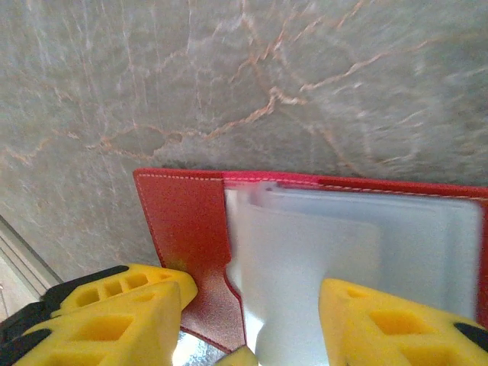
(1) How far ahead along the tool axis is the wallet located at [258, 236] from the TCP?
a. 7 centimetres
b. 3 centimetres
Solution: b
